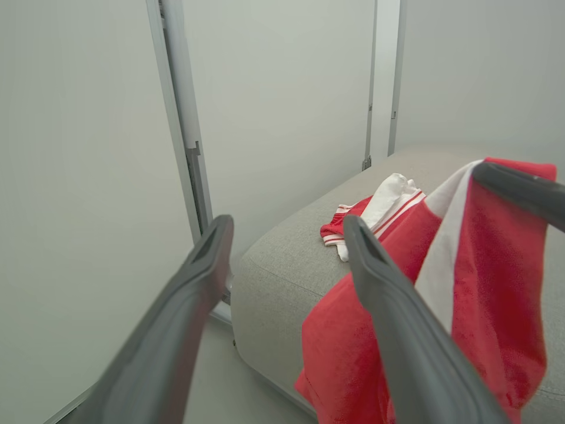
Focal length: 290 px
Does point (374,15) appear deeper in the image than point (6,99)?
A) Yes
B) No
A)
What's the spatial distance between point (6,99) and point (301,138)?
A) 542 mm
B) 774 mm
B)
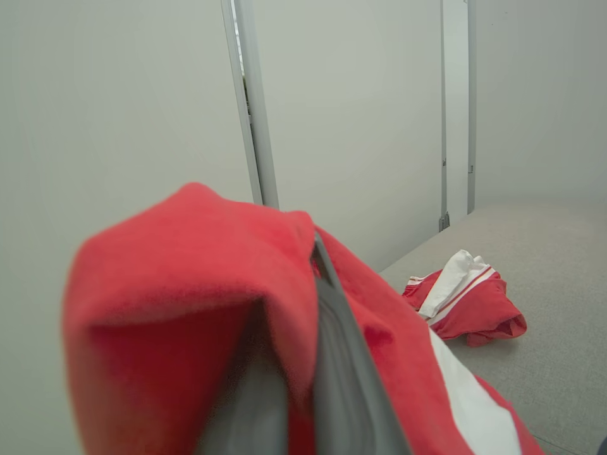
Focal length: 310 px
Does point (120,174) appear deeper in the image than point (427,194)?
A) No
B) Yes
A)
What's the spatial distance between point (427,194) and point (57,271)?
A) 475 mm
B) 801 mm
C) 1352 mm
D) 282 mm
C)
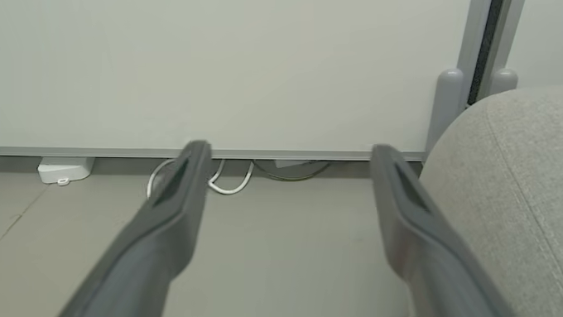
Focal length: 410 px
Does point (162,59) appear deeper in the image than point (173,261)?
A) No
B) Yes
B)
What's the spatial distance between point (435,22) and point (173,261)?
A) 2090 mm
B) 3921 mm
C) 1114 mm
D) 594 mm
D)
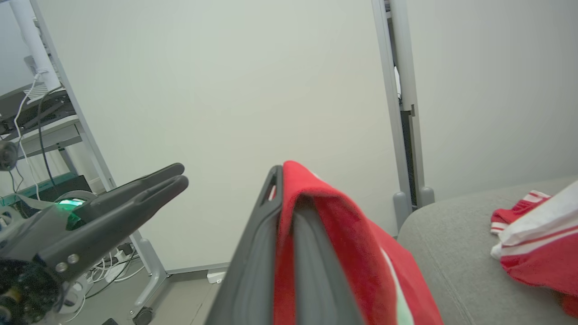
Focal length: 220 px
Does point (319,109) appear deeper in the image than point (187,303)?
A) Yes
B) No
B)
What's the spatial distance between point (526,23) and point (319,109)?
A) 566 mm
B) 1113 mm
C) 1561 mm
D) 794 mm
A)
